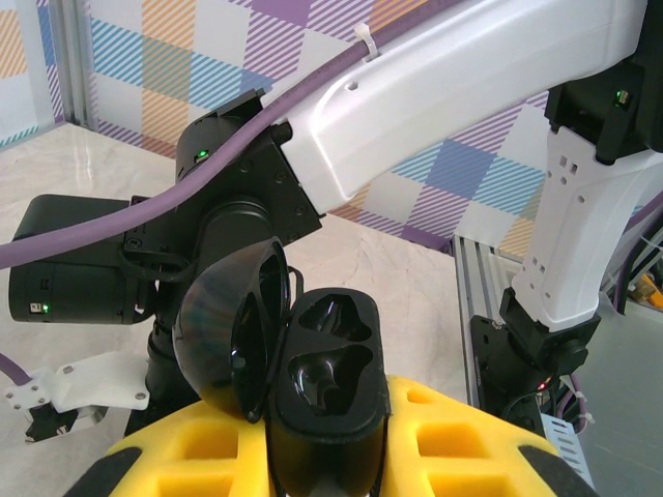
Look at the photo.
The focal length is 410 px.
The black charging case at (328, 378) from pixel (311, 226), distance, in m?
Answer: They're about 0.136 m apart.
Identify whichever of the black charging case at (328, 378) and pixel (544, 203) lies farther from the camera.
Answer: Looks like pixel (544, 203).
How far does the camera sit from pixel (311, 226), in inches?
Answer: I'd say 8.4 in.
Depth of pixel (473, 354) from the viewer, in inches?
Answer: Looks like 20.4 in.
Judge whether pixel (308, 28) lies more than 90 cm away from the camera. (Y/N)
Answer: N
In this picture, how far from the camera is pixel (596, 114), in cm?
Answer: It's roughly 25.2 cm from the lens.
